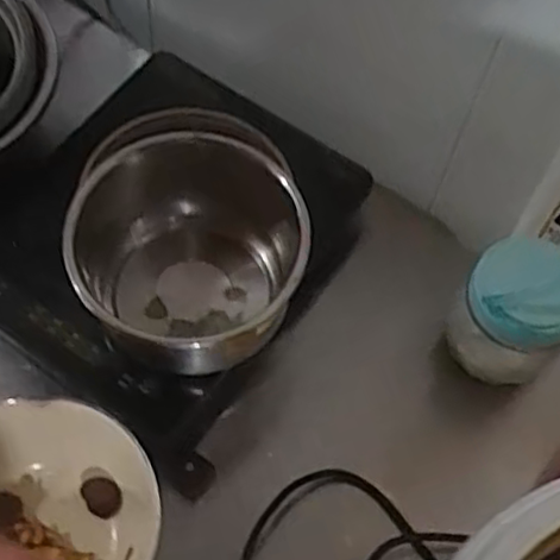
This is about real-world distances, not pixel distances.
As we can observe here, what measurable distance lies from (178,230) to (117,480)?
23.9cm

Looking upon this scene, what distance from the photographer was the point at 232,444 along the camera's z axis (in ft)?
2.844

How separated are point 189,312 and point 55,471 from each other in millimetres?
182

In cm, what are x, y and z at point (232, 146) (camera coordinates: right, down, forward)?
(-4.0, -11.0, 67.9)

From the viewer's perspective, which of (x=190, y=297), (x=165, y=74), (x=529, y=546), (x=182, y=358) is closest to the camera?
(x=529, y=546)

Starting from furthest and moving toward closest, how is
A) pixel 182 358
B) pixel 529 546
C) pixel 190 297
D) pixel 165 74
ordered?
pixel 165 74, pixel 190 297, pixel 182 358, pixel 529 546

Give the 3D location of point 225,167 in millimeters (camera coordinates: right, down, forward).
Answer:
(-47, -95, 689)

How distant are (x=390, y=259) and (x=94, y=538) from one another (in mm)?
395

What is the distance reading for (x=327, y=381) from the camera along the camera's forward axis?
2.781 feet

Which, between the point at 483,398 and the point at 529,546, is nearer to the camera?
the point at 529,546

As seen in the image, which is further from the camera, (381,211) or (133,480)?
(381,211)

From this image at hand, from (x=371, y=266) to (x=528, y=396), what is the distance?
0.213 m

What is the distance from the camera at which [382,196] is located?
82.8cm

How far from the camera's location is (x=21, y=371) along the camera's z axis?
74.4cm

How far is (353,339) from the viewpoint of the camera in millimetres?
840

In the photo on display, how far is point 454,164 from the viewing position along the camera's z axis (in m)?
0.803

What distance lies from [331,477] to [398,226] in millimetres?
266

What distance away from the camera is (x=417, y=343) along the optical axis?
2.723 ft

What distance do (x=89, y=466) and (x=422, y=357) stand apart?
0.353 metres

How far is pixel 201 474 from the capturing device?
0.697 meters

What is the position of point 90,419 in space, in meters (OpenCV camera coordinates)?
(-0.156, 0.115, 0.652)

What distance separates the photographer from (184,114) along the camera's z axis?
792 mm

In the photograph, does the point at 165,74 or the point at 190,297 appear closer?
the point at 190,297
